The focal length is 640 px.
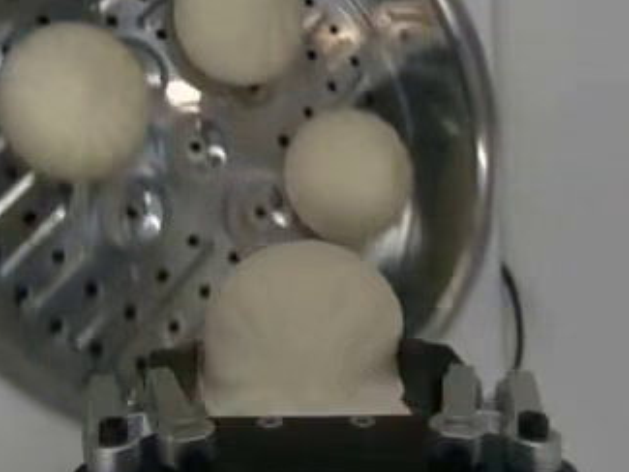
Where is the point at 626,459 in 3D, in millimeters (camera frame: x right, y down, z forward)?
(279, 201, 599)

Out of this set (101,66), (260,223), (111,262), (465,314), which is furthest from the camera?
(465,314)

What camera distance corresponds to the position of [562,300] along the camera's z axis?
617 millimetres

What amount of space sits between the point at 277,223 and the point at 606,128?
1.262ft

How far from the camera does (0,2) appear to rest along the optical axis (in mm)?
313

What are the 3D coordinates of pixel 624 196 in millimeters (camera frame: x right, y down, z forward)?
(289, -38, 615)

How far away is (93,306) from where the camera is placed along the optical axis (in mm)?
318

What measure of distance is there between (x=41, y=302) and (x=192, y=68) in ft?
0.49

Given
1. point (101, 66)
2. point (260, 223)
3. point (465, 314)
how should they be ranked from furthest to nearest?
1. point (465, 314)
2. point (260, 223)
3. point (101, 66)

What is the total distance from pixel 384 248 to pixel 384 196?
0.105ft

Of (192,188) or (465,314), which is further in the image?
(465,314)

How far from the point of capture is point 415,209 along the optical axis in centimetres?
35.8

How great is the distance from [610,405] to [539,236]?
0.540 feet

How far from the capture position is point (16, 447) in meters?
0.42

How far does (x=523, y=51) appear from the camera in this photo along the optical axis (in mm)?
623

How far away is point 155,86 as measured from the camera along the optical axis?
13.49 inches

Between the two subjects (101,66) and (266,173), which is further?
(266,173)

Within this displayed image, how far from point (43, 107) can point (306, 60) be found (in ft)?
0.53

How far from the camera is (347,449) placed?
15.6 centimetres

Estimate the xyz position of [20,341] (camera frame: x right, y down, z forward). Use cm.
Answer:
(-14.1, 5.0, 29.7)

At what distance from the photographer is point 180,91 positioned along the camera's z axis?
34.8cm

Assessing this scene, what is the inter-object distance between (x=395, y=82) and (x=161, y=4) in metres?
0.14
